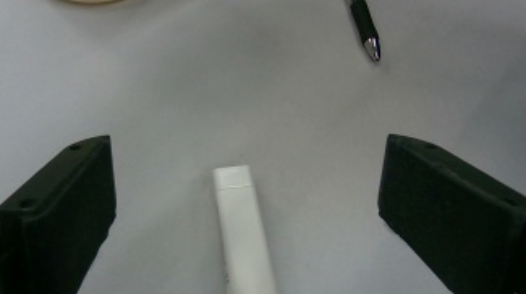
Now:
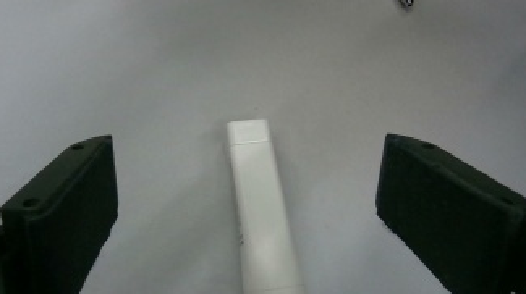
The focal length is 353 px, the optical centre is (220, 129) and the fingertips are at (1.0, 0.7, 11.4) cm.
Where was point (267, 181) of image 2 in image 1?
[250, 223]
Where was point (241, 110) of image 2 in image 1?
[227, 158]
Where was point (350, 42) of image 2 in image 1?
[326, 94]
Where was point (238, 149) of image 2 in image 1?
[223, 194]
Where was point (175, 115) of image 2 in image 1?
[166, 162]
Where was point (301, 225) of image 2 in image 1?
[285, 263]
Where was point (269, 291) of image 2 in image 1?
out of view
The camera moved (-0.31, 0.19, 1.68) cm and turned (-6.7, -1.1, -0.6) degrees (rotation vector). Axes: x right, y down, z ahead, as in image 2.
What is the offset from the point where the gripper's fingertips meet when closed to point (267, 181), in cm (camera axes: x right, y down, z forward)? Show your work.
Same point in image 1: (250, 223)
Lens distortion: small
With the camera's turn undone = (250, 223) rotated by (6.7, 1.1, 0.6) degrees = (255, 180)
Parallax in x = 255 - 267 = -12 px
Pixels from centre = 255 - 220 = 35 px
Depth = (focal length * move right - pixels from centre * move ahead) / parallax = (353 * (-0.31) - 35 * 1.68) / (-12) = (-109.43 - 58.8) / (-12) = -168.23 / (-12) = 14.0 cm
Right of the camera = (x - centre x) * depth / focal length = (267 - 220) * 14.0 / 353 = 1.9 cm
Down from the camera = (y - centre y) * depth / focal length = (181 - 129) * 14.0 / 353 = 2.1 cm
From the fingertips = (right, down, depth) - fingertips = (1.9, 2.1, 14.0) - (1.0, 0.7, 11.4) = (0.9, 1.4, 2.6) cm
Would closing now pinch that exact spot? no
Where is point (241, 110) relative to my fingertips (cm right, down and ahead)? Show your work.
Same point in image 1: (227, 158)
Lens distortion: small
With the camera's turn undone = (227, 158) rotated by (6.7, 1.1, 0.6) degrees = (234, 117)
Parallax in x = 234 - 241 = -7 px, too small to triangulate
Estimated depth: about 18.2 cm
Right of the camera = (x - centre x) * depth / focal length = (241 - 220) * 18.2 / 353 = 1.1 cm
Down from the camera = (y - centre y) * depth / focal length = (110 - 129) * 18.2 / 353 = -1.0 cm
From the fingertips = (right, down, depth) - fingertips = (1.1, -1.0, 18.2) - (1.0, 0.7, 11.4) = (0.1, -1.7, 6.8) cm
Would closing now pinch that exact spot? no
